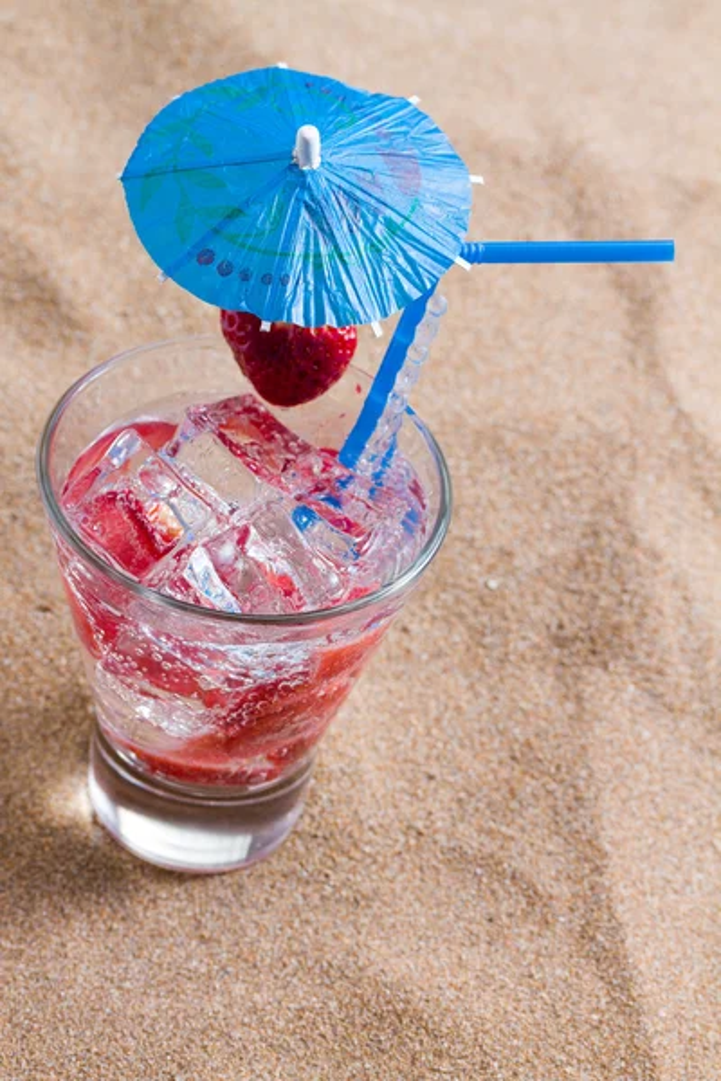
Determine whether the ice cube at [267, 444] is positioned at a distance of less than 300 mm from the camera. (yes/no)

no

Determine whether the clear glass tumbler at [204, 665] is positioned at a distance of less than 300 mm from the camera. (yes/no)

no

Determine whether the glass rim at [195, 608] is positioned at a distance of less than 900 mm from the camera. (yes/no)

yes

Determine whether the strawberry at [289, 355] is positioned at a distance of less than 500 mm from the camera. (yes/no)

yes

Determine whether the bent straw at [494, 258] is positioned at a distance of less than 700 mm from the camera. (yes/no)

yes

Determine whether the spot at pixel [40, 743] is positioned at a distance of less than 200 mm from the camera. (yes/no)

no

